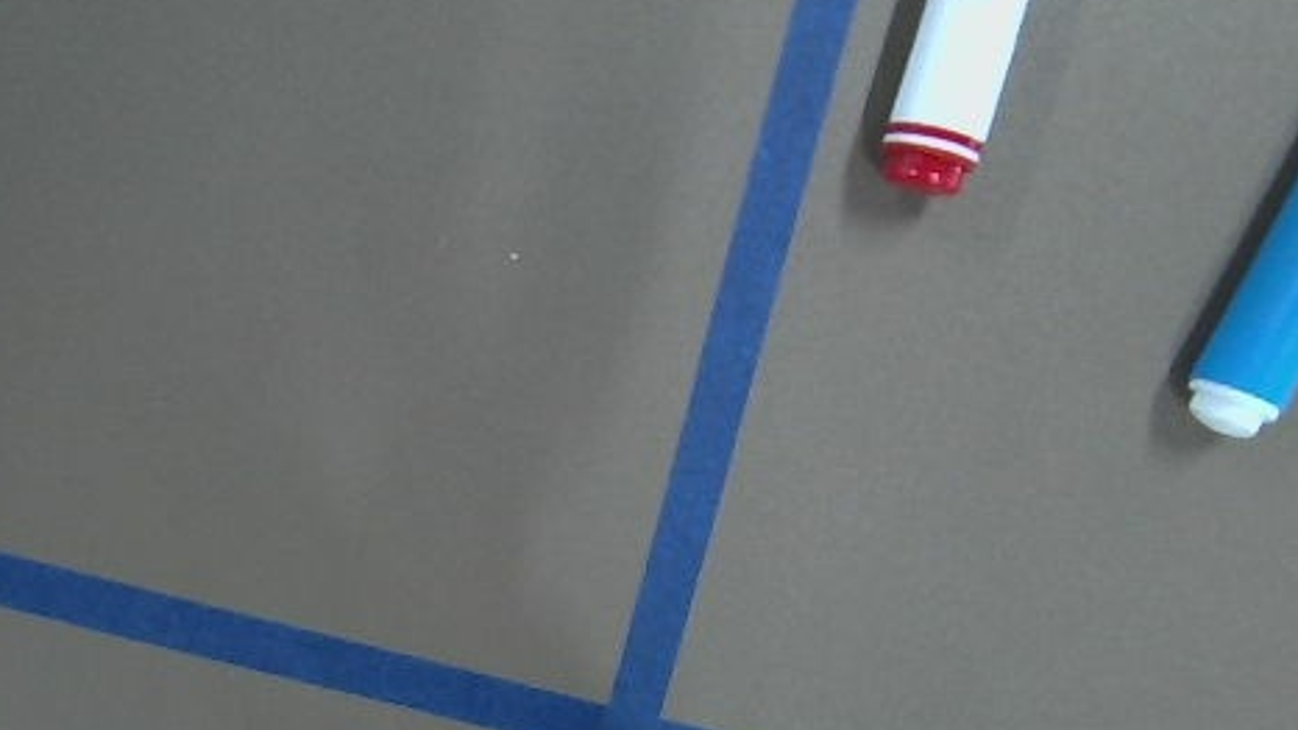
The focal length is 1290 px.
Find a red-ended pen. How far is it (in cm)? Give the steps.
Position in the image: (931, 112)
Endpoints: (922, 21), (1013, 49)
Size in pixels = √((1013 − 922)² + (49 − 21)²) = 95 px
True size ≈ 1.5 cm
Distance from the camera = focal length × true size ÷ size in pixels = 1290 × 1.5 ÷ 95 = 20.4 cm
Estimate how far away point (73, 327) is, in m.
0.224
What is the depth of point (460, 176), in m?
0.219
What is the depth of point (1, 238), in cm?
22.1
